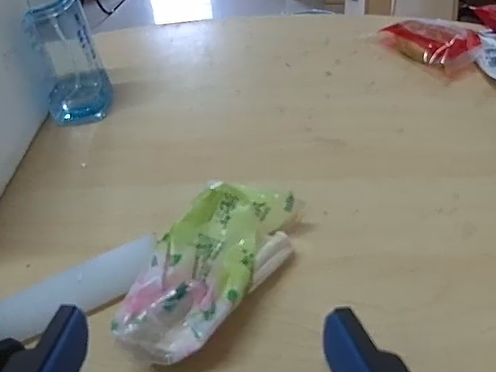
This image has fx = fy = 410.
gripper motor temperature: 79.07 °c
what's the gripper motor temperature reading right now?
the gripper motor is reading 79.07 °c.
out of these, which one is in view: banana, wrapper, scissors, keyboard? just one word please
wrapper
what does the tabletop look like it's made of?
it looks like light wood, or something with a wood finish.
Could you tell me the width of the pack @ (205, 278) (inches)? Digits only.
1.5
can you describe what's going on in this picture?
a gripper is reaching over a light wood-look table, with a crumpled green, pink and clear wrapper between its dark fingertips. a pale white cylindrical object lies next to the wrapper. farther back there's a clear bluish container on the left and some red packaging on the right.
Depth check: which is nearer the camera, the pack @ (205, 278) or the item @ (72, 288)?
pack
